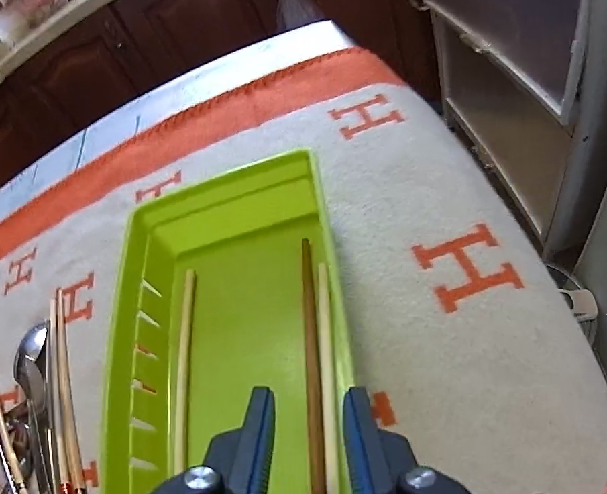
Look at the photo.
Depth to point column 549, row 333, please.
Answer: Depth: 6.7 in.
what's the real distance point column 117, row 411 to point column 82, row 460
Answer: Roughly 3.1 in.
Kindly provide the distance between point column 353, row 170 and point column 549, row 23.
Answer: It's about 19.5 in.
What is the distance between the camera and point column 236, row 237?
Answer: Maybe 10.2 in.
Range to point column 320, row 11?
Answer: 36.1 in from the camera.
